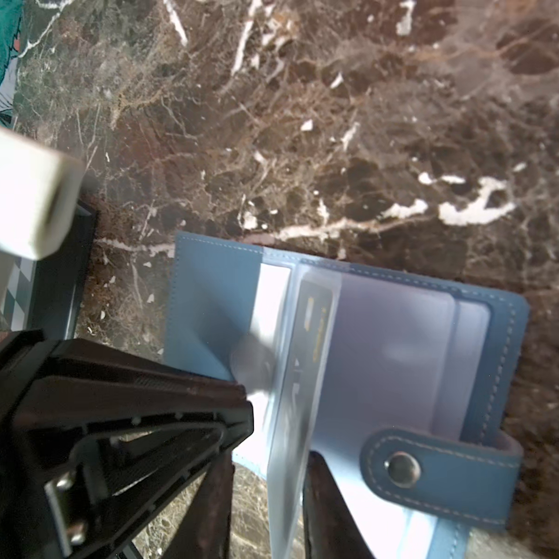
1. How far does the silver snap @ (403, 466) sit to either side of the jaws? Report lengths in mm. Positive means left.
-41
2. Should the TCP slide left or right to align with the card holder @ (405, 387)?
right
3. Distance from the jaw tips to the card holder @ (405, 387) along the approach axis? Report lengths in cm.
2.3
